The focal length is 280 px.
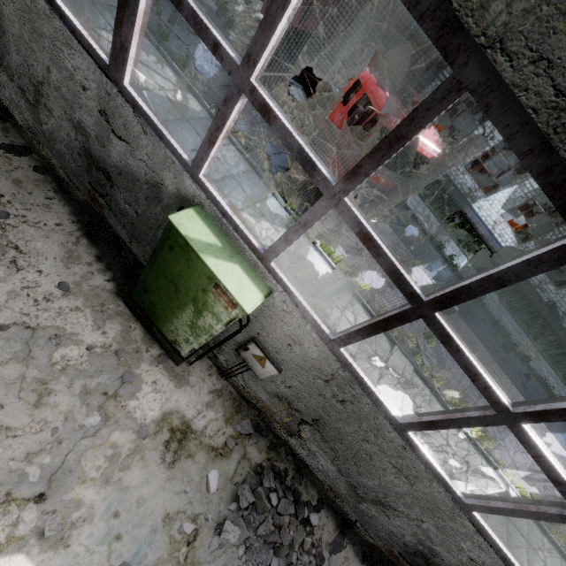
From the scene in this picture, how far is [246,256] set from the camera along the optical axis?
339 cm

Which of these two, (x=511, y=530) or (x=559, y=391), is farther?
(x=559, y=391)

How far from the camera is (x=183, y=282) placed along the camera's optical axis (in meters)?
3.53

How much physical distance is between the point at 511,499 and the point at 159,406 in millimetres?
4697

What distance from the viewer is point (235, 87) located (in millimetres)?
2512

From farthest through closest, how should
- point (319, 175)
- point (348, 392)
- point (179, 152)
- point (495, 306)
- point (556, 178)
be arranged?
1. point (495, 306)
2. point (348, 392)
3. point (179, 152)
4. point (319, 175)
5. point (556, 178)

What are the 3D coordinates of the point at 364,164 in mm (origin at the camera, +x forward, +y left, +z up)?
(2250, -650, 946)

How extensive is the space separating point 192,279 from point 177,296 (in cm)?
54

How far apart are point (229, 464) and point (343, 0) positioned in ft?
37.0

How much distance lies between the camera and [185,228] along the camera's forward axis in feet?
10.1

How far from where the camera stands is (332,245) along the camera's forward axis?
941cm

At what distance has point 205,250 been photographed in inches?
123

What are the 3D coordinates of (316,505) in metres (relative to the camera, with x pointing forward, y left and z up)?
(5.17, -0.61, -4.06)

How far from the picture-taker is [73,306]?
4324 millimetres

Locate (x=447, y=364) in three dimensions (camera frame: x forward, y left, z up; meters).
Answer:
(10.48, -6.11, -3.03)

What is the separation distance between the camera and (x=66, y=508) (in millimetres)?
3393

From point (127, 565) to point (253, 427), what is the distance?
2.31m

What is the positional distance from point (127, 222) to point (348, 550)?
690 cm

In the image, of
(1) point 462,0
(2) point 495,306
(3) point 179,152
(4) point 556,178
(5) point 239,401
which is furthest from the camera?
(2) point 495,306

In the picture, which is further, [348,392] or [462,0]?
[348,392]

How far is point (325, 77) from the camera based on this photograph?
11195 millimetres

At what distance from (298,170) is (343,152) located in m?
1.86

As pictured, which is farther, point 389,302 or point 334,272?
point 389,302
